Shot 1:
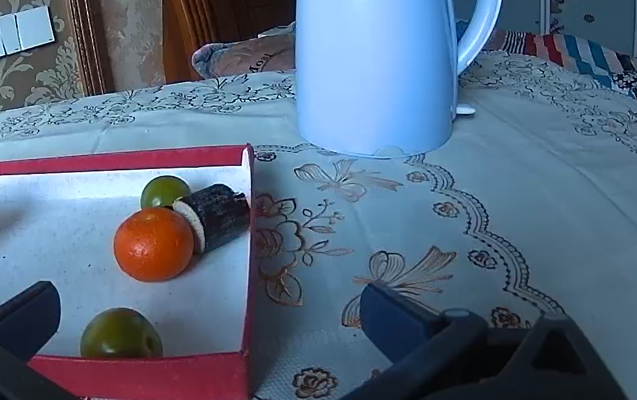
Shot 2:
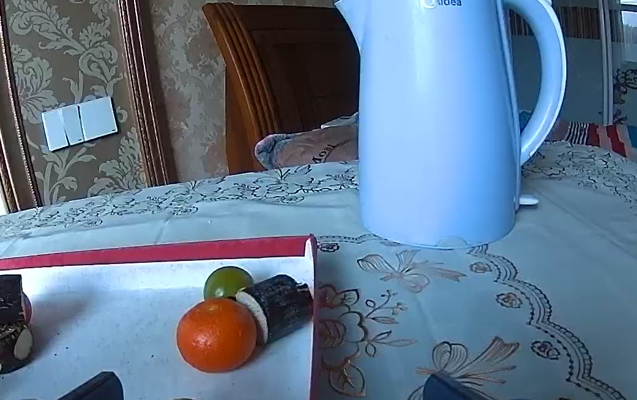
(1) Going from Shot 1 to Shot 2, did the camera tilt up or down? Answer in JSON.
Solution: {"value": "up"}
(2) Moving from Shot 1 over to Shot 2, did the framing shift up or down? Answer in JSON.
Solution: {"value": "up"}
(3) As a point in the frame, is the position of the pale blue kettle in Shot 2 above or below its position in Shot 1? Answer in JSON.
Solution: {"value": "below"}
